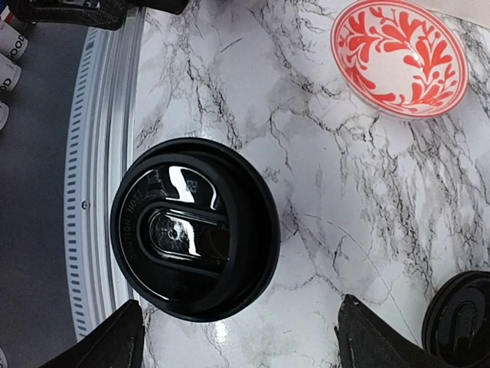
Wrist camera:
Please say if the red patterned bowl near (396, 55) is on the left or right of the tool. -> right
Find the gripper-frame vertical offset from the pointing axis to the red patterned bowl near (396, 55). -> up 0.107 m
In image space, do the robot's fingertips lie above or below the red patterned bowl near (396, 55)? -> below
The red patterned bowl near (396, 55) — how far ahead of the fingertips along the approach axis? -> 0.163 m
